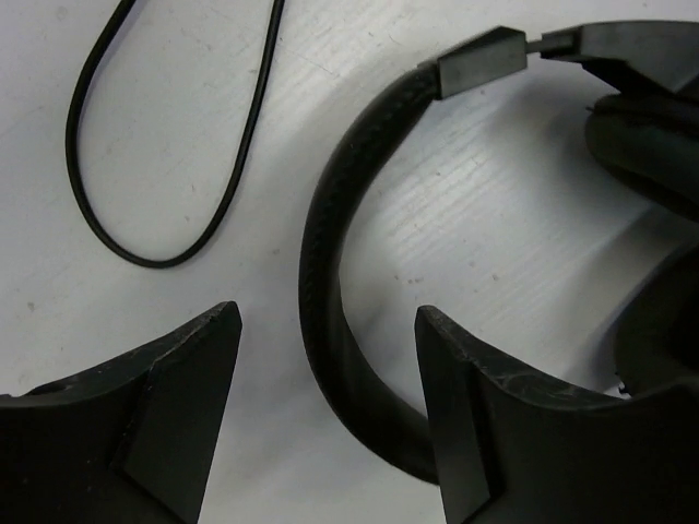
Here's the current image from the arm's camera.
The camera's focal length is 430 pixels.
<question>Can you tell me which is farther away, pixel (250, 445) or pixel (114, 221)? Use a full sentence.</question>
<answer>Out of pixel (250, 445) and pixel (114, 221), the one further from the camera is pixel (250, 445).</answer>
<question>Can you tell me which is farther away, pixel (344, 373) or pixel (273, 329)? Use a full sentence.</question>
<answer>Out of pixel (344, 373) and pixel (273, 329), the one further from the camera is pixel (273, 329).</answer>
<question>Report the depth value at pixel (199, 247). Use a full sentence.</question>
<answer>The estimated depth of pixel (199, 247) from the camera is 16.0 cm.</answer>
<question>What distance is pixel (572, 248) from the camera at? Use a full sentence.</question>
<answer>Looking through the camera, pixel (572, 248) is about 17.7 cm away.</answer>
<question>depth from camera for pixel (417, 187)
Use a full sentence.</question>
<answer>Relative to the camera, pixel (417, 187) sits at a depth of 16.4 cm.</answer>
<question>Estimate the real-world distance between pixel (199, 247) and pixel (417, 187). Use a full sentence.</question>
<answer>A string stretched from pixel (199, 247) to pixel (417, 187) would measure 8.6 cm.</answer>
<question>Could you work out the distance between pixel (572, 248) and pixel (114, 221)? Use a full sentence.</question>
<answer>Pixel (114, 221) lies at a distance from pixel (572, 248) of about 18.1 cm.</answer>
